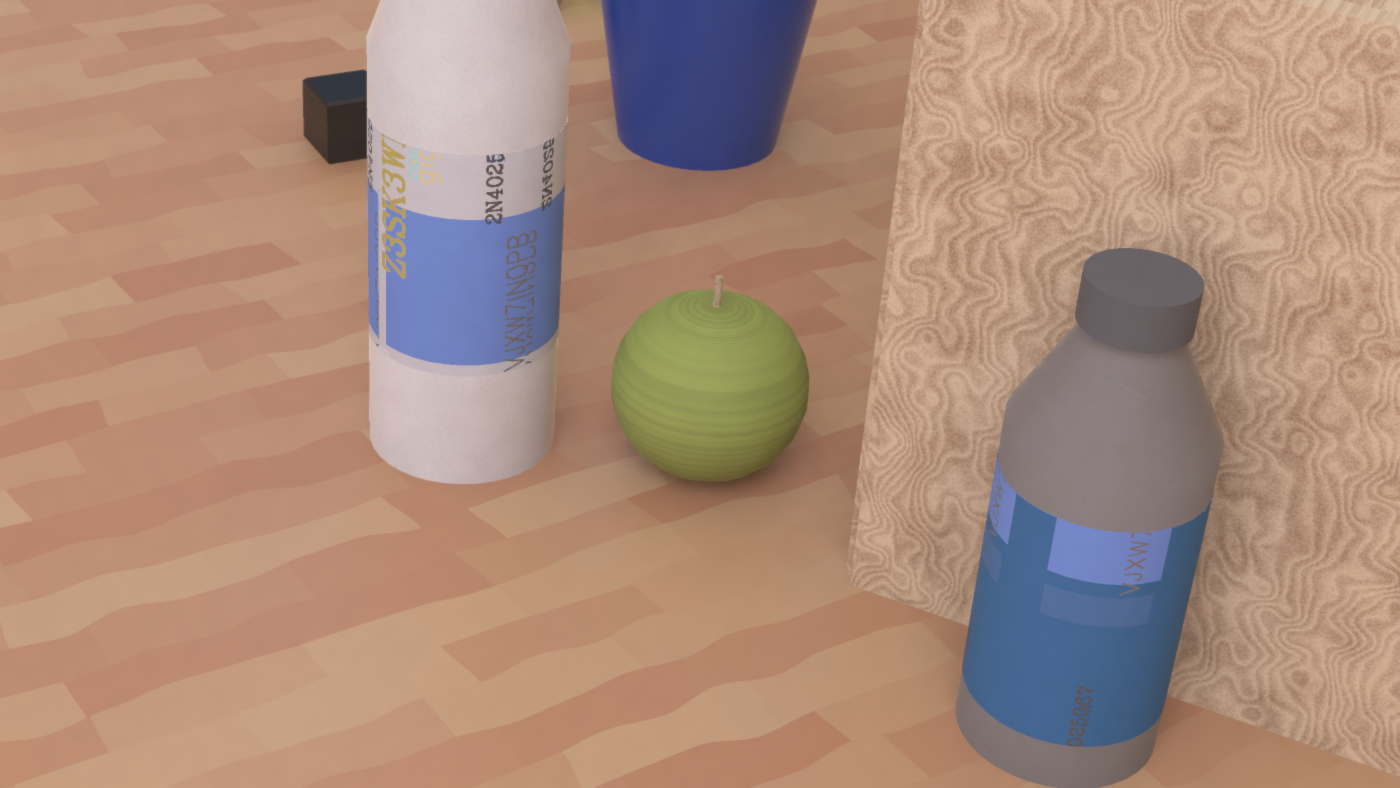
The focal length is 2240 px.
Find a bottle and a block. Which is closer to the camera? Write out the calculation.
Bottle: pixel (1093, 533), depth ≈ 56.4 cm
Block: pixel (336, 115), depth ≈ 88.3 cm
Comparison: 56.4 < 88.3
Answer: bottle
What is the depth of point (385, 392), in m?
0.70
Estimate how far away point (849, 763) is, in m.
0.61
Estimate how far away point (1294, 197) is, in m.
0.56
